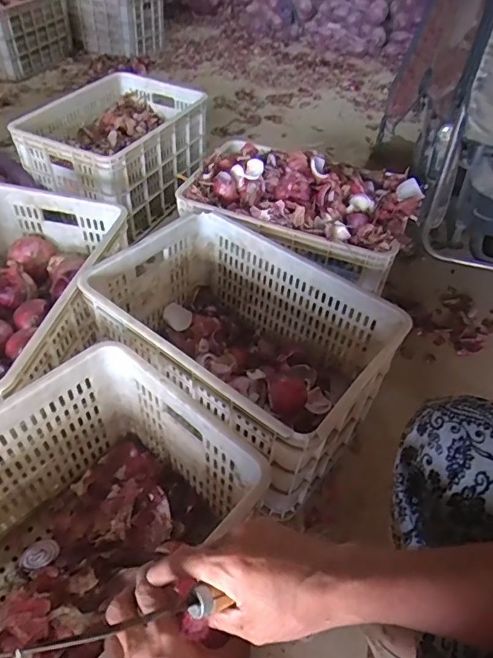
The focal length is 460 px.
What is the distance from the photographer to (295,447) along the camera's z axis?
670 millimetres

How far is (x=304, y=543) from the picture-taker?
36.4 cm

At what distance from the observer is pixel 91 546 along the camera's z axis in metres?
0.76

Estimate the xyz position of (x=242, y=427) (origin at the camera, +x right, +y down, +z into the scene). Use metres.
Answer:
(-0.006, 0.157, 0.742)

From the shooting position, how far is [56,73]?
2.08 meters

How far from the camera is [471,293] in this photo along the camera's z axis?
4.280 ft

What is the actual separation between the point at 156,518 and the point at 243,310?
20.03 inches

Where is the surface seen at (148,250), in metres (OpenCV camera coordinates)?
(-0.191, -0.153, 0.908)

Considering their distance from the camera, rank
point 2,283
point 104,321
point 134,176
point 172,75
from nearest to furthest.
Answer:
point 104,321
point 2,283
point 134,176
point 172,75

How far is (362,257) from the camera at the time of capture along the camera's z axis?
96.5 cm

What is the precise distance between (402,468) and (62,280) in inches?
29.37

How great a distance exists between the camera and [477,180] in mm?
1113

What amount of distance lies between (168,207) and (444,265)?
84.0 cm

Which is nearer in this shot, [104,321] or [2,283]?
[104,321]

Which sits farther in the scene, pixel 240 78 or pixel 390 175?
pixel 240 78

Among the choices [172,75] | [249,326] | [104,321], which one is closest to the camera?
[104,321]

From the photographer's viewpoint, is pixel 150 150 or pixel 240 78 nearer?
pixel 150 150

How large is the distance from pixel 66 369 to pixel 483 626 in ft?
1.96

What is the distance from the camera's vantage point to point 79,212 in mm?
1036

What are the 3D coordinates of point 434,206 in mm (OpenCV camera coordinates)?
(454, -294, 1119)

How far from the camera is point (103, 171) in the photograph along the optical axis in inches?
46.69

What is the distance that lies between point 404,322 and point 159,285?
1.711ft
